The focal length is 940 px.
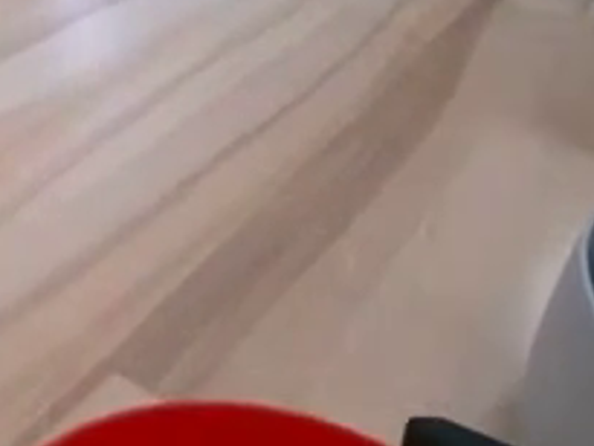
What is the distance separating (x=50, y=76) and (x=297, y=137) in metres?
0.099

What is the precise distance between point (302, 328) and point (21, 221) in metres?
0.091

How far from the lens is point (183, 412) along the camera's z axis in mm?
177

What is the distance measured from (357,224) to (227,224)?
0.051 meters

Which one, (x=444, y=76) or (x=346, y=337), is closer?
(x=346, y=337)

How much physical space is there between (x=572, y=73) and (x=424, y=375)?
288 millimetres

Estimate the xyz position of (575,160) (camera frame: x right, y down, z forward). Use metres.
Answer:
(0.116, -0.026, 0.448)

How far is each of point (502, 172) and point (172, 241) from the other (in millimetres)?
171

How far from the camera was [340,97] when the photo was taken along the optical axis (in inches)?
16.65

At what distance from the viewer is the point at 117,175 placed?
31.6 centimetres

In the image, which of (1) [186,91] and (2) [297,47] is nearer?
(1) [186,91]

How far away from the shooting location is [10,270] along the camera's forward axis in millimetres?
258

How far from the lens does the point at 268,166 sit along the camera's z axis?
0.355 m

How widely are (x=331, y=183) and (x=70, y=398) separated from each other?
158mm

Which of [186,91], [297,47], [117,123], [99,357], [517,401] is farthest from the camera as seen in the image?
[297,47]

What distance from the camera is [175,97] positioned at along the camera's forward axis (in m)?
0.374

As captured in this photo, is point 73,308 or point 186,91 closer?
point 73,308

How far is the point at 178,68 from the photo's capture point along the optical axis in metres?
0.396

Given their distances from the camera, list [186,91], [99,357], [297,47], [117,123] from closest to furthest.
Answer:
1. [99,357]
2. [117,123]
3. [186,91]
4. [297,47]

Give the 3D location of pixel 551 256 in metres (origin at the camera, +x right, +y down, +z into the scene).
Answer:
(0.090, 0.013, 0.374)

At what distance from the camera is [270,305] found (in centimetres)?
29.0

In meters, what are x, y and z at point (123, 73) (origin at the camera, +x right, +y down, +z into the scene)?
(-0.070, -0.060, 0.375)

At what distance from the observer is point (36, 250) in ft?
0.884
